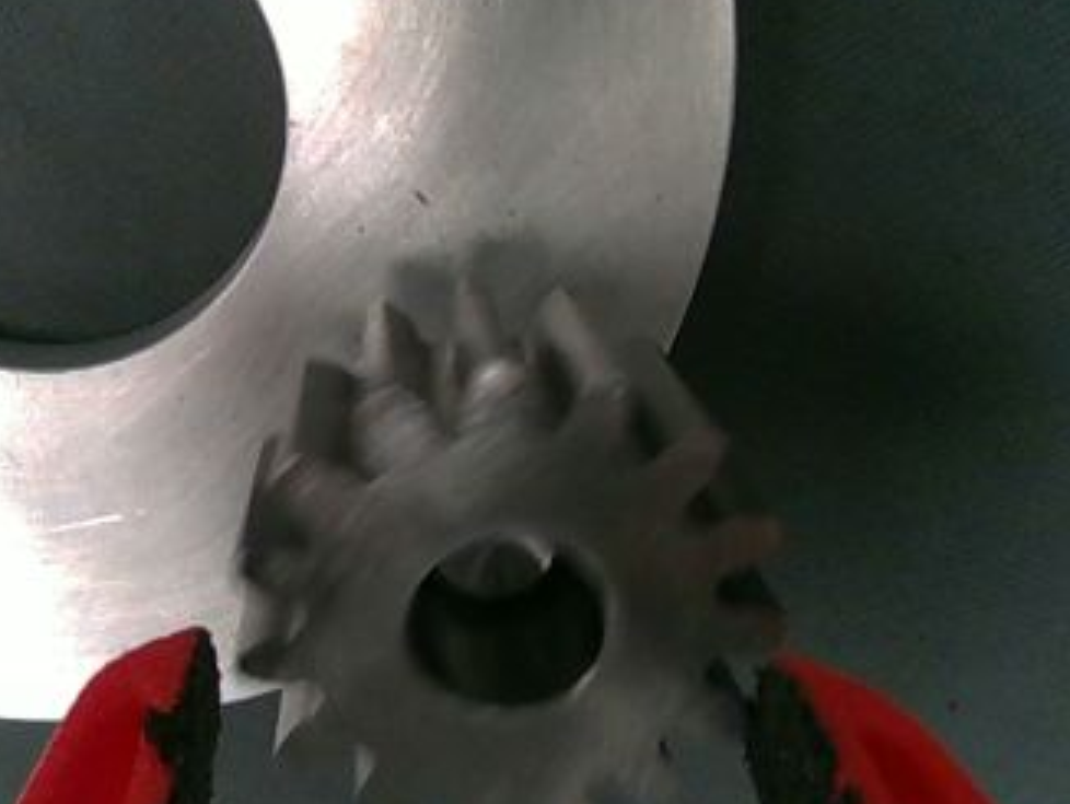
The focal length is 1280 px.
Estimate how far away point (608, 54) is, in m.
0.118
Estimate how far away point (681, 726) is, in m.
0.096
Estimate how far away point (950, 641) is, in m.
0.153
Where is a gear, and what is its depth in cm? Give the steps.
Location: (497, 562)
Opposite edges: (273, 441), (733, 713)
Apparent size = √((733 - 273)² + (713 - 441)²) = 534 px
True size ≈ 4.0 cm
Depth = focal length · true size / apparent size = 1280 · 4.0 / 534 = 9.6 cm
